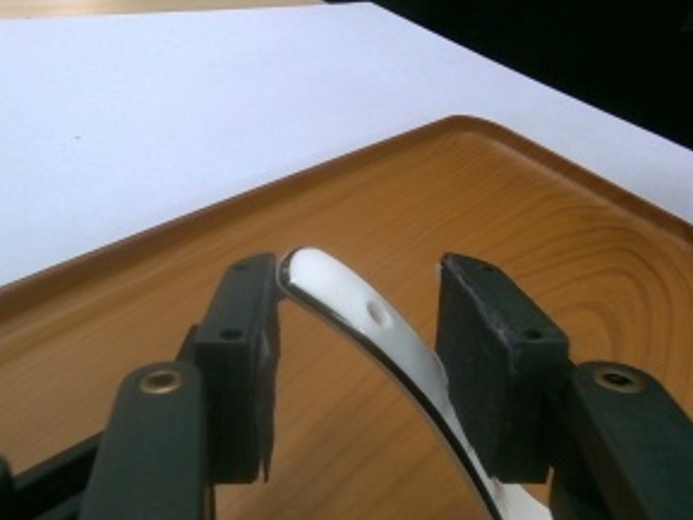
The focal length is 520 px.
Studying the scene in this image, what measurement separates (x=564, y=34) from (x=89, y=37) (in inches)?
39.81

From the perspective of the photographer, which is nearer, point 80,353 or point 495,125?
point 80,353

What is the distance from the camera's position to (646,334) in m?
0.243

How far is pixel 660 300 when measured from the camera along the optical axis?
0.270 metres

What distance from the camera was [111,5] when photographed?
0.424 metres

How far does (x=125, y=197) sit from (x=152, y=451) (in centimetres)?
18.0

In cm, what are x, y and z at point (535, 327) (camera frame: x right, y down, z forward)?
(2.6, 0.9, 7.5)

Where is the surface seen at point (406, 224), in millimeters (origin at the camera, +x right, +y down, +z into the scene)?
(28, -17, 255)

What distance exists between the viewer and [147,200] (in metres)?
0.215

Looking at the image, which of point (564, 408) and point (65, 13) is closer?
point (564, 408)

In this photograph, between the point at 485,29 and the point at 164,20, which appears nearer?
the point at 164,20

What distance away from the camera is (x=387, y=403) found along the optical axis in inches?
6.58

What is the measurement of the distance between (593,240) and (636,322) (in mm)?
63

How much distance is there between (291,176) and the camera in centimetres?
24.2

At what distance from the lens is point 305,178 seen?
0.248 m

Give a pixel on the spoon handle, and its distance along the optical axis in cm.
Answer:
(365,324), 8.4 cm

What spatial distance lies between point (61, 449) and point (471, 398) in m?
0.103

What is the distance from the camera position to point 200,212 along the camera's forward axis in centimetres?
20.0
